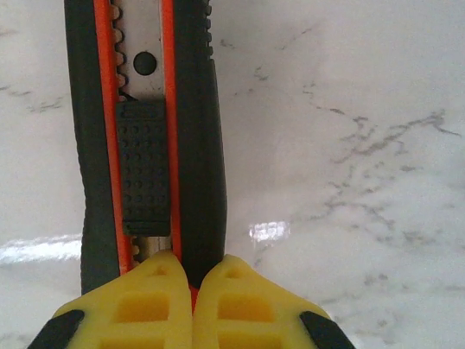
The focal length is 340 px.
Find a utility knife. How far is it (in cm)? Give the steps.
Position in the image: (144, 108)
Endpoints: (74, 115), (218, 106)
Size in pixels = sqrt((218 - 74)^2 + (115 - 106)^2) = 144 px
Real size ≈ 3.6 cm
Distance from the camera = focal length * real size / size in pixels = 340 * 3.6 / 144 = 8.5 cm
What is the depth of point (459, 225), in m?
0.118
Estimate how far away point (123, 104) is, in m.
0.083
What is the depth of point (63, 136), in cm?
11.1
